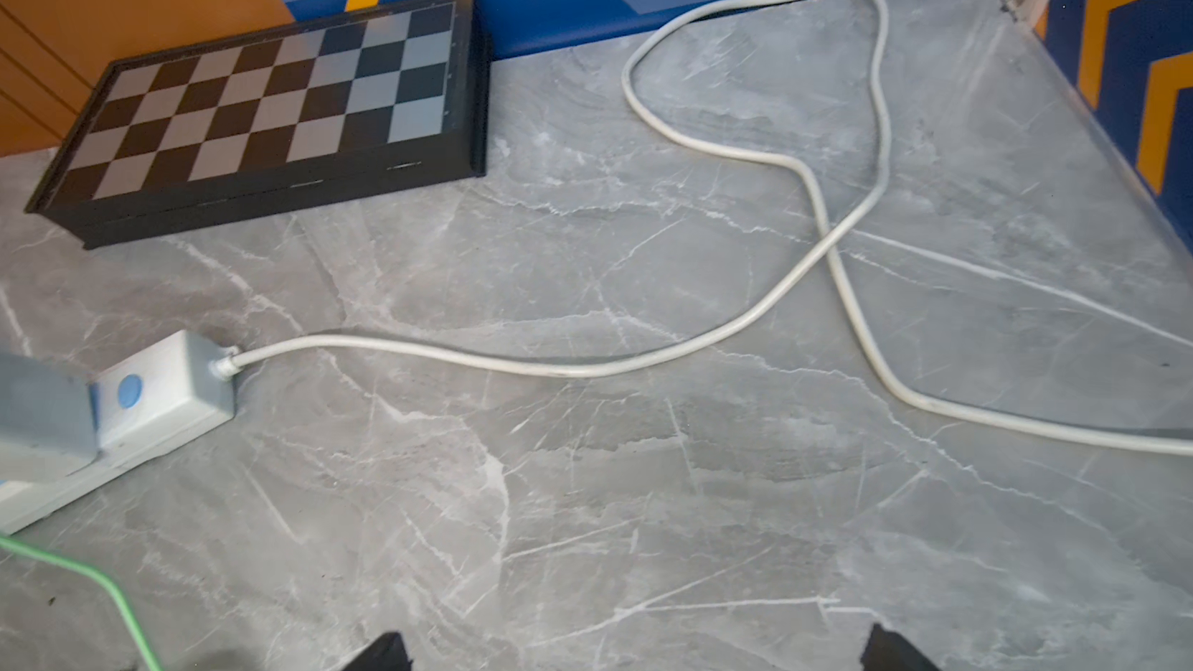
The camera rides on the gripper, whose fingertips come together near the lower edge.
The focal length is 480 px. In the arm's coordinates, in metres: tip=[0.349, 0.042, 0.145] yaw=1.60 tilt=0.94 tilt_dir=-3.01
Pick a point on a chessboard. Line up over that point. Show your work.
Chessboard: at (262, 105)
Going straight down, the gripper lands at: (679, 653)
Gap right in the image: about -0.293 m
Gap up in the image: about 0.327 m
Image right, in the arm's axes = (cos(yaw), sin(yaw)) = (cos(1.60), sin(1.60)) = (-0.029, 1.000)
Image up, in the arm's axes = (-sin(yaw), cos(yaw)) = (-1.000, -0.029)
Move = gap right * image right + gap up * image up = -0.293 * (-0.029, 1.000) + 0.327 * (-1.000, -0.029) = (-0.319, -0.302) m
Goal = tip + move = (0.349, 0.042) + (-0.319, -0.302) = (0.030, -0.260) m
Distance to move = sqrt((-0.319)^2 + (-0.302)^2) = 0.439 m
Lined up to begin with (within 0.02 m)? 0.439 >= 0.02, so no
